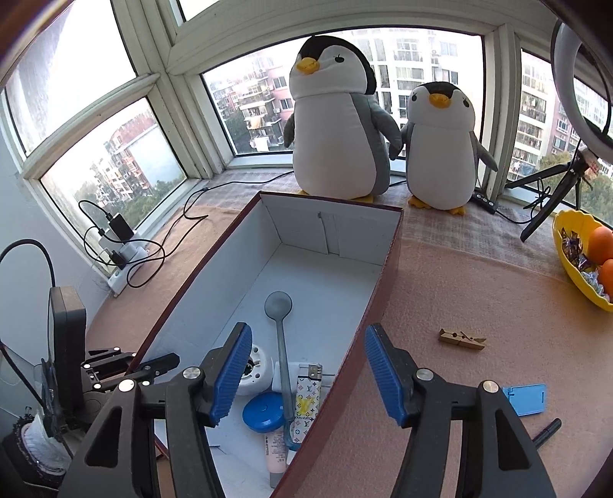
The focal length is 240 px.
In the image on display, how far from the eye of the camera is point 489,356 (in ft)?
0.64

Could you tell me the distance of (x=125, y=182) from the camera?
0.45m

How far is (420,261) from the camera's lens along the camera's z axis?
0.981ft

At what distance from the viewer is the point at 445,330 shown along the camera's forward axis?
22.5 centimetres

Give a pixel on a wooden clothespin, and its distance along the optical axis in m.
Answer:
[462, 339], 0.209 m

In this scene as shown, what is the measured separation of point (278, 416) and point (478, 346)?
0.22m

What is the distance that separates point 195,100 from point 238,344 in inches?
25.41

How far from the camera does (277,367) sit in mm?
229

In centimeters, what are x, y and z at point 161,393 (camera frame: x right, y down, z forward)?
(-5.3, 4.7, 6.5)

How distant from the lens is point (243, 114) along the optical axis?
51.0cm

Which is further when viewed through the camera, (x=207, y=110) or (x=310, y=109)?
(x=207, y=110)

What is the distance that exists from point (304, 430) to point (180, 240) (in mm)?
447

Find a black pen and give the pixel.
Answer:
(546, 431)

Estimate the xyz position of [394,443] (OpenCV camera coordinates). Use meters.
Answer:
(0.086, 0.175, 0.172)

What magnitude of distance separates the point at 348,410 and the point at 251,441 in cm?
11.2

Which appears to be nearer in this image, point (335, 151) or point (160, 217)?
point (335, 151)

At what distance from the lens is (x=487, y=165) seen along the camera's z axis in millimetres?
264

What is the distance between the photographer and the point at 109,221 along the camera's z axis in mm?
391

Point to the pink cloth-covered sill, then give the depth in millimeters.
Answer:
(479, 307), 235 millimeters

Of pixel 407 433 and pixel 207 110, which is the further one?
pixel 207 110
